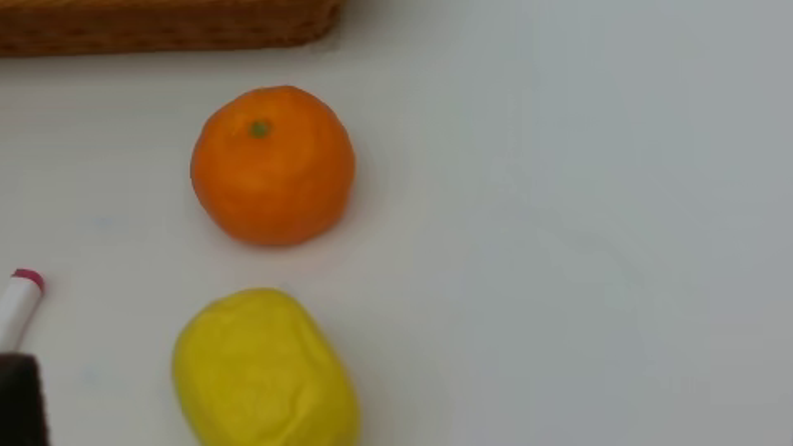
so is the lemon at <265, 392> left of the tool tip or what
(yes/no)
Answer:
yes
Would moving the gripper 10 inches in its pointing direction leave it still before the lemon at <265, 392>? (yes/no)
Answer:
no
